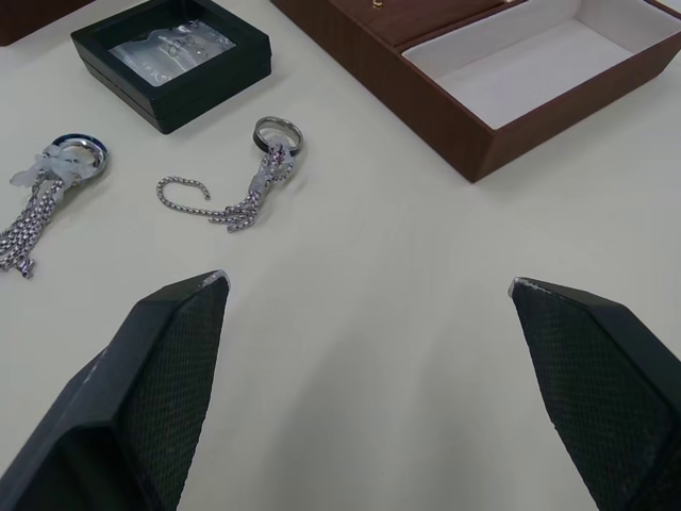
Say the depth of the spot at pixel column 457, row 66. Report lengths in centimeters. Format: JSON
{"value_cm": 21.9}
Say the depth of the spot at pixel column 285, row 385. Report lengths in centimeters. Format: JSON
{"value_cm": 12.7}
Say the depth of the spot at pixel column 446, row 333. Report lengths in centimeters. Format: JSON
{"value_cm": 14.1}
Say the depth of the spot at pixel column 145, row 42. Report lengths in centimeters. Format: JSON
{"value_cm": 20.7}
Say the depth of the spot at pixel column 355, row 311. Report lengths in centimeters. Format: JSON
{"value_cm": 14.5}
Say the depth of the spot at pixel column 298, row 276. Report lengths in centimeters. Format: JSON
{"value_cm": 15.2}
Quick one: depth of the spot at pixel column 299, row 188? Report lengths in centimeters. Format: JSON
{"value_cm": 17.5}
